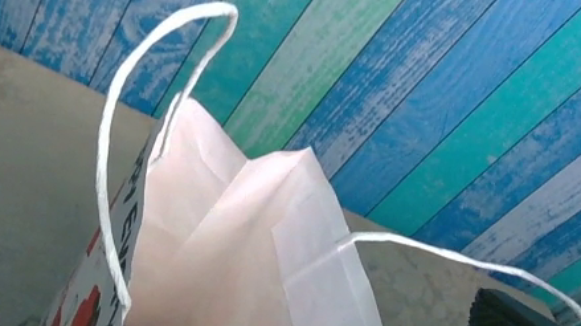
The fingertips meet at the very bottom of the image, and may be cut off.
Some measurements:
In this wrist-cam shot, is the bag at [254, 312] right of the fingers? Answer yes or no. Yes
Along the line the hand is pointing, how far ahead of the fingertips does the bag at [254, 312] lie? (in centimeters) About 16.5 cm
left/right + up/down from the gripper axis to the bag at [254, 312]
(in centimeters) Right: 1.4 cm / down: 16.4 cm
